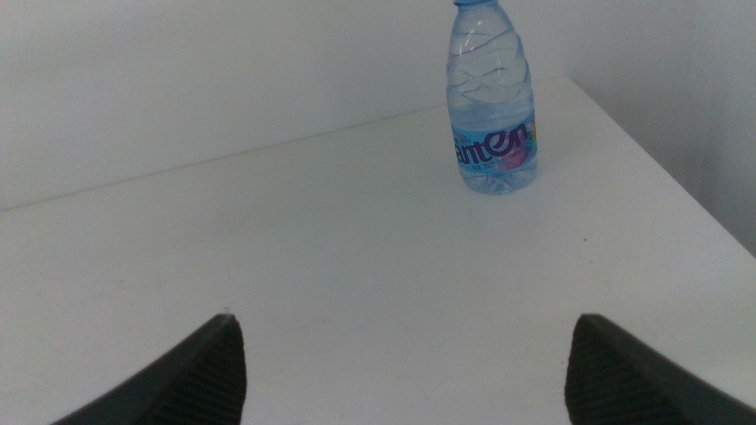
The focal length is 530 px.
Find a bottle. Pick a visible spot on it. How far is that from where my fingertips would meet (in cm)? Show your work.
Where the fingertips would meet: at (403, 359), depth ~ 11.9 cm
Bottle: at (489, 90), depth ~ 39.2 cm
Ahead = object depth - fingertip depth = 39.2 - 11.9 = 27.3 cm
Right of the fingertips ~ 8.0 cm
Down from the fingertips ~ -12.4 cm
Total distance = sqrt(ahead**2 + right**2 + down**2) = sqrt(27.3**2 + 8.0**2 + (-12.4)**2) = 31.0 cm
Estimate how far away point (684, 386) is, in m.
0.08
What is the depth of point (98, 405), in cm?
8.0
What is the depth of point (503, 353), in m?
0.30
